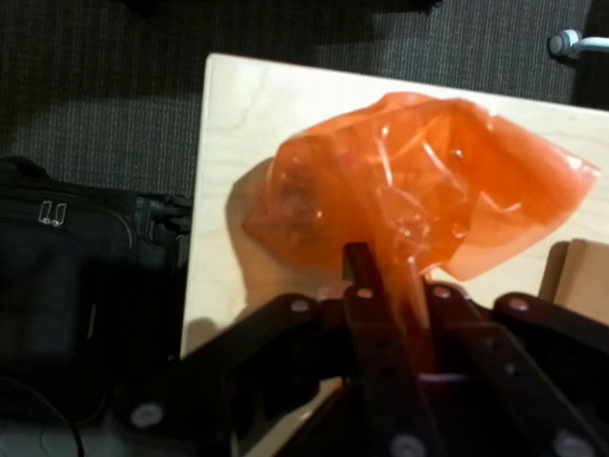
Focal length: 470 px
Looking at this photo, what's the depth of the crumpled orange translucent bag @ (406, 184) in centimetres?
Roughly 15.4 centimetres from the viewpoint.

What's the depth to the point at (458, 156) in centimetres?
It's 16.0 centimetres away.

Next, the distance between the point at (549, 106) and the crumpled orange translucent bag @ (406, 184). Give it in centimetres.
About 10.1 centimetres.

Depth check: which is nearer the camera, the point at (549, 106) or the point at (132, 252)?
The point at (549, 106), I think.

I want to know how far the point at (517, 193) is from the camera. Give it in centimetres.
15.9 centimetres.

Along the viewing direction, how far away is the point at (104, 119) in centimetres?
90.4 centimetres or so.

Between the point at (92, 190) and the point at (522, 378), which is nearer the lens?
That would be the point at (522, 378).

